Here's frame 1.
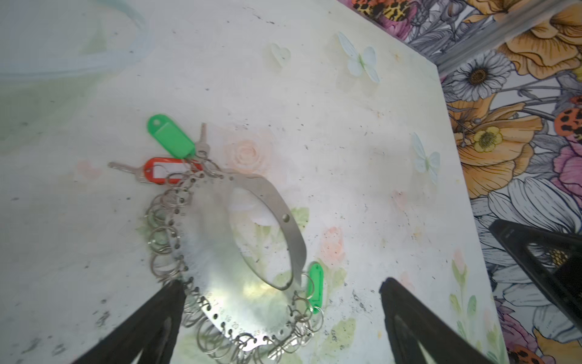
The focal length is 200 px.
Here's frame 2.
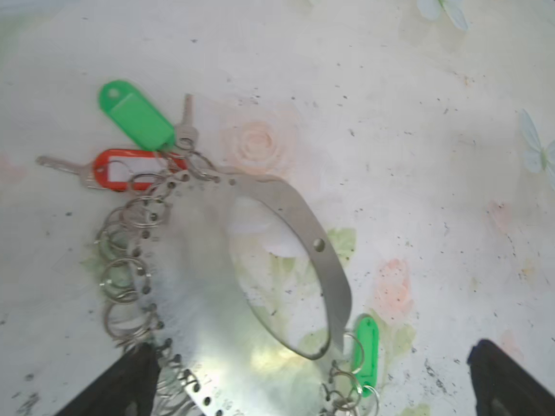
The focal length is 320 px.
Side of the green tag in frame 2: left.
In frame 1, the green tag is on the left.
